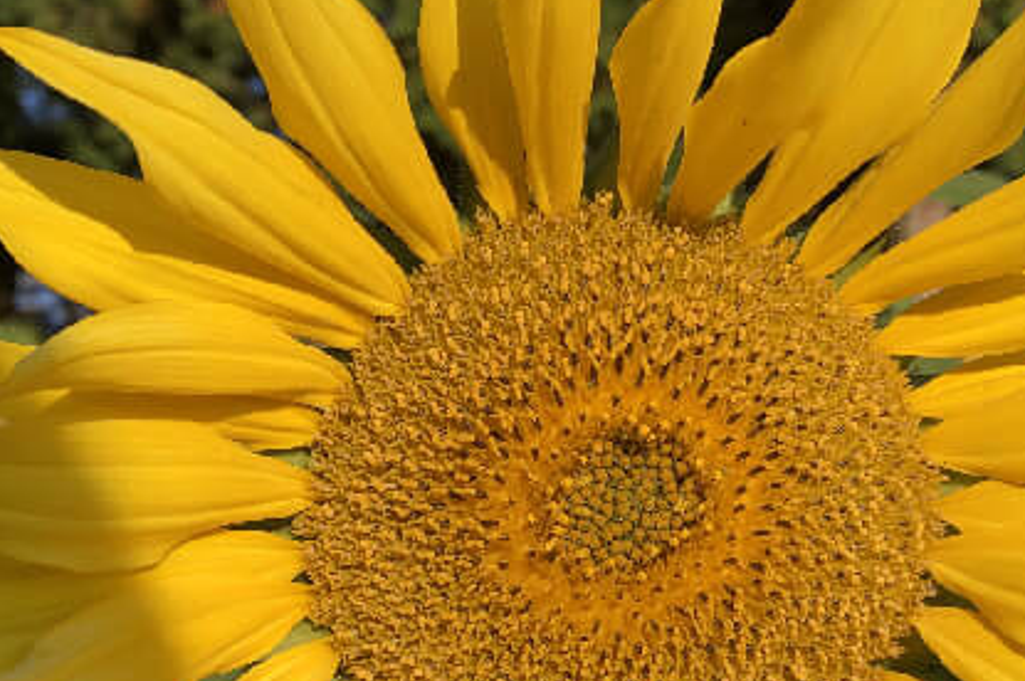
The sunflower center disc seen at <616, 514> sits 13.4 in from the camera.
